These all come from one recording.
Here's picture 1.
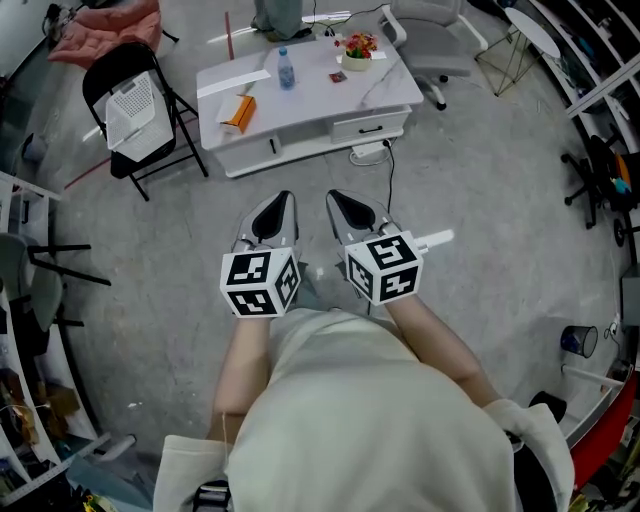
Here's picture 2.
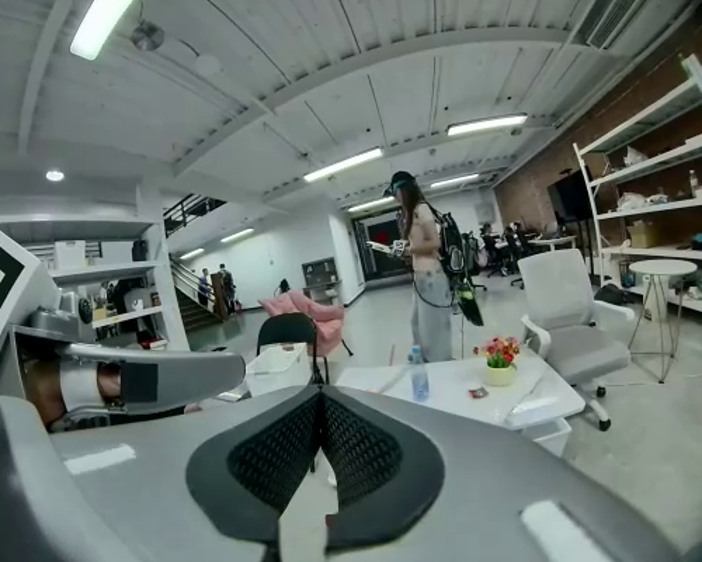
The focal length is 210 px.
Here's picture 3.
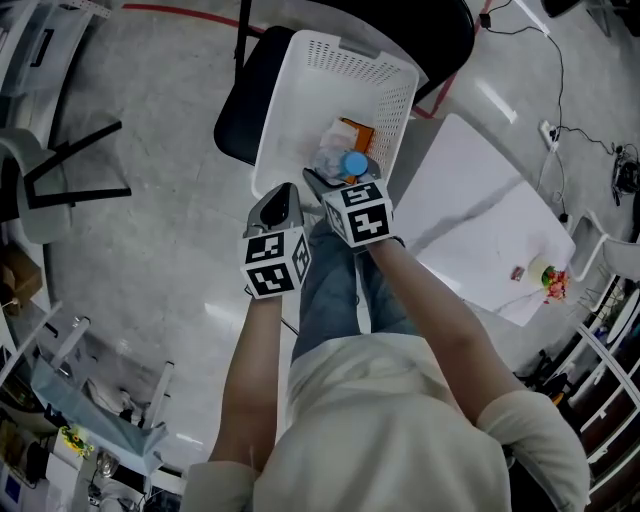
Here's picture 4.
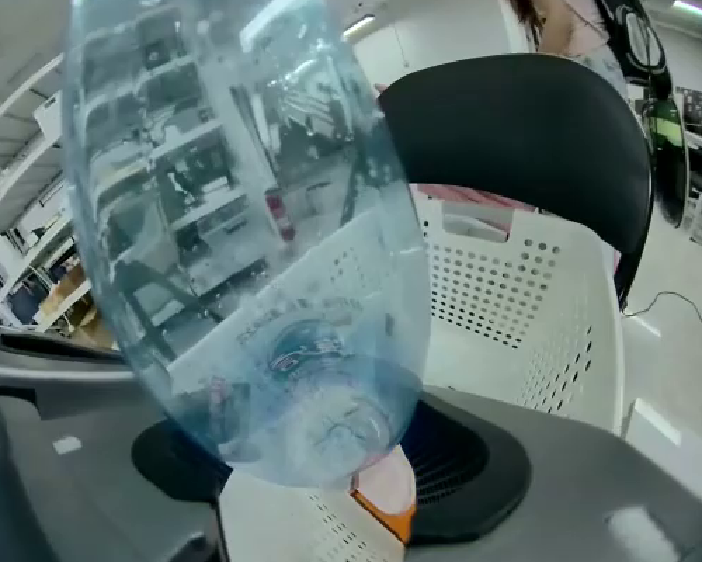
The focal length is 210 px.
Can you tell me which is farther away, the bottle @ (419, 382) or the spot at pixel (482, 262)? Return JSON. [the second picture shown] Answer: {"estimate": "spot at pixel (482, 262)"}
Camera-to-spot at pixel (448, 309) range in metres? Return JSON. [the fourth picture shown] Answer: {"estimate_m": 0.32}
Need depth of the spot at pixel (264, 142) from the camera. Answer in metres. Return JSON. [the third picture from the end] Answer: {"estimate_m": 2.42}
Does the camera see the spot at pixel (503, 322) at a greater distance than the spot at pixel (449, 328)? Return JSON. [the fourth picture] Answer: {"estimate": false}
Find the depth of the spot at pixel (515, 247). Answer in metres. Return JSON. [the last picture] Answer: {"estimate_m": 0.21}
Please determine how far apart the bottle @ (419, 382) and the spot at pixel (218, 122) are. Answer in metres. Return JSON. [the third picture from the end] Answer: {"estimate_m": 2.95}
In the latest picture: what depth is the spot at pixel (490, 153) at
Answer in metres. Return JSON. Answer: {"estimate_m": 0.22}
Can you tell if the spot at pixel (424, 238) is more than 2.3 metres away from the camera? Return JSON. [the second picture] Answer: {"estimate": false}
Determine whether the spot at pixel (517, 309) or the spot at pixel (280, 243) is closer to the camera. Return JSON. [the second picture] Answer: {"estimate": "spot at pixel (517, 309)"}
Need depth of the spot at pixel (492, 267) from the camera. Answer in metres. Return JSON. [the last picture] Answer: {"estimate_m": 0.24}
